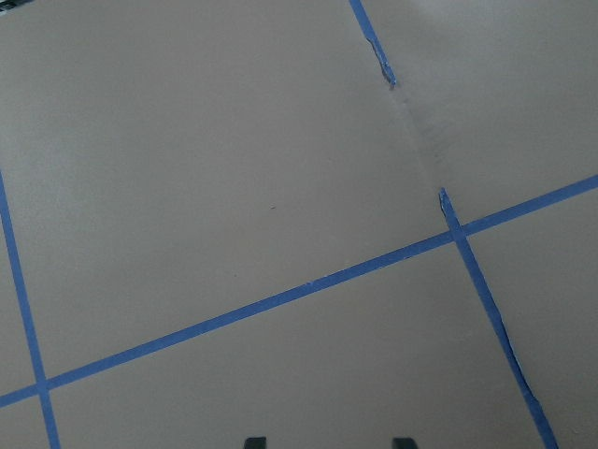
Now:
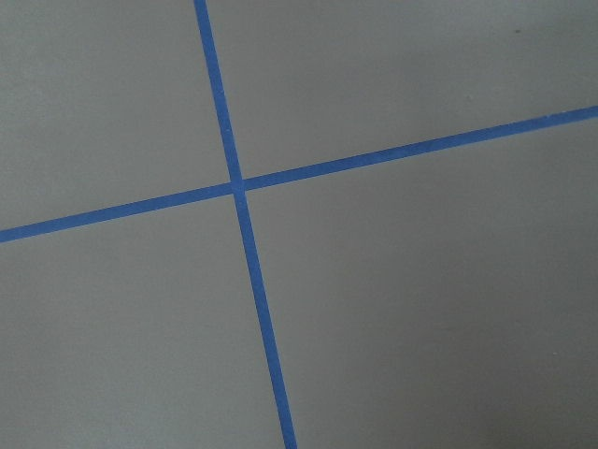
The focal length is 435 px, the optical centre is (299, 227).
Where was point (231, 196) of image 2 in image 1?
[37, 397]
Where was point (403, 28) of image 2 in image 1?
[173, 222]
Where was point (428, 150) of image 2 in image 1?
[204, 331]
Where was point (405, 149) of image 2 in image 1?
[183, 333]
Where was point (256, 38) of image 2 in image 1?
[53, 251]
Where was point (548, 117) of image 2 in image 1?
[312, 283]
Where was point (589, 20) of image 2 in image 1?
[338, 186]
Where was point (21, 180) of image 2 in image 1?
out of view
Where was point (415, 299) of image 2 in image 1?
out of view
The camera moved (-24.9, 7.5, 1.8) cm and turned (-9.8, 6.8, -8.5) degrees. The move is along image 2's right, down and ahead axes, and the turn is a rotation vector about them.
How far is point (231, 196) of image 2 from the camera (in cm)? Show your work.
In image 1: (37, 397)
Lens distortion: small
Without the rotation = (37, 397) rotated by (9.8, -6.8, 8.5) degrees = (-43, 281)
Parallax in x = -43 - 231 = -274 px
Pixels from centre = -43 - 299 = -342 px
Depth = (focal length × move right - pixels from centre × move ahead) / parallax = (435 × (-24.9) - (-342) × 1.8) / (-274) = (-10831.5 - (-615.6)) / (-274) = -10215.9 / (-274) = 37.3 cm
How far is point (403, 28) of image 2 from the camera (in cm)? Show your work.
In image 1: (173, 222)
Lens distortion: small
Without the rotation = (173, 222) rotated by (9.8, -6.8, 8.5) degrees = (120, 121)
Parallax in x = 120 - 403 = -283 px
Pixels from centre = 120 - 299 = -179 px
Depth = (focal length × move right - pixels from centre × move ahead) / parallax = (435 × (-24.9) - (-179) × 1.8) / (-283) = (-10831.5 - (-322.2)) / (-283) = -10509.3 / (-283) = 37.1 cm
